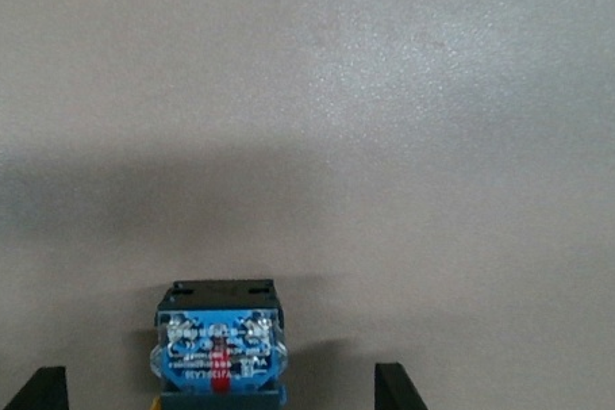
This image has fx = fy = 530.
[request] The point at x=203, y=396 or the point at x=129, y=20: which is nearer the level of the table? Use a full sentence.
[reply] The one that's lower is the point at x=129, y=20.
